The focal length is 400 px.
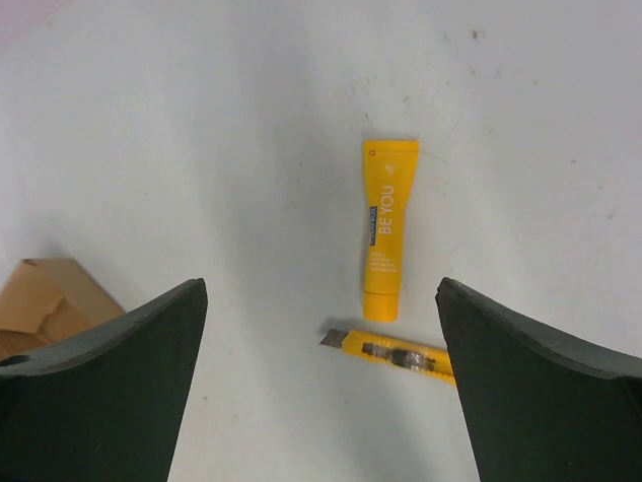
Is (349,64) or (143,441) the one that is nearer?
(143,441)

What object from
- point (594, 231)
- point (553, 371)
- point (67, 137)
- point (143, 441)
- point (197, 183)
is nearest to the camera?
point (553, 371)

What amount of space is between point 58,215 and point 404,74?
0.403m

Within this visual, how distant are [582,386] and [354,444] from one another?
336mm

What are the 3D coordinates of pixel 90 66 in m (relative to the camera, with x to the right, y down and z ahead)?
(-0.257, -0.195, 0.448)

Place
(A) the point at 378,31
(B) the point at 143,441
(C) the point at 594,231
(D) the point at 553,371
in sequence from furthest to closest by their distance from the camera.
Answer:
1. (A) the point at 378,31
2. (C) the point at 594,231
3. (B) the point at 143,441
4. (D) the point at 553,371

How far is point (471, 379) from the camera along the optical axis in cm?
11.9

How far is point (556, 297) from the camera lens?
321 mm

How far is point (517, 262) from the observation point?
329 mm

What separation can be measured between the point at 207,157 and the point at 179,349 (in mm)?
309

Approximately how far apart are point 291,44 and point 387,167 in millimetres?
165

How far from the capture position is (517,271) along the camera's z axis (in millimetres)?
329

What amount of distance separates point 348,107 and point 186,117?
6.61 inches

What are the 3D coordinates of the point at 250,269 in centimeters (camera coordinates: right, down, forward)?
(-6.8, 2.6, 38.8)

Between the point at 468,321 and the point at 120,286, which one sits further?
the point at 120,286

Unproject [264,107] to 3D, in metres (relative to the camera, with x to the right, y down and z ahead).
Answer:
(-0.055, -0.129, 0.387)

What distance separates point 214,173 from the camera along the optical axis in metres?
0.399

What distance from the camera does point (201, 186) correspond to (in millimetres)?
403

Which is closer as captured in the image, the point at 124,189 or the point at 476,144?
the point at 476,144

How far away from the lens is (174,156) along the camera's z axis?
0.412 m

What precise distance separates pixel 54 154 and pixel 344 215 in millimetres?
348

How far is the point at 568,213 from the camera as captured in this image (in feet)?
1.048

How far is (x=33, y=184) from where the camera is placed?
46.9 cm
